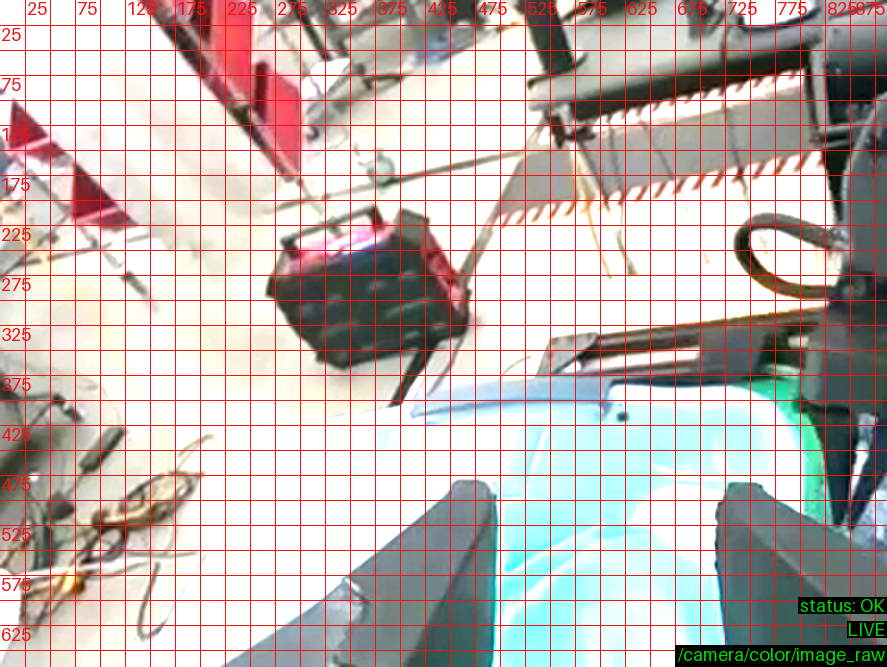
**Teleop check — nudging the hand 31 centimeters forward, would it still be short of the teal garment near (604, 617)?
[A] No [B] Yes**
[A] No

